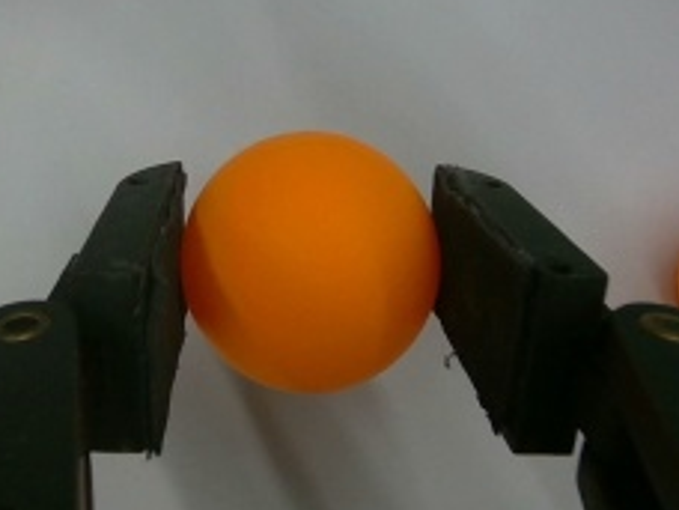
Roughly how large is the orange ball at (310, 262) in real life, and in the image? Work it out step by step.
True size ≈ 3.4 cm
Endpoints: (219, 354), (402, 170)
Size in pixels = √((402 − 219)² + (354 − 170)²) = 260 px
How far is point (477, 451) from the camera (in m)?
0.127
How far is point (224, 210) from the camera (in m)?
0.082
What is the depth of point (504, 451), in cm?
12.7
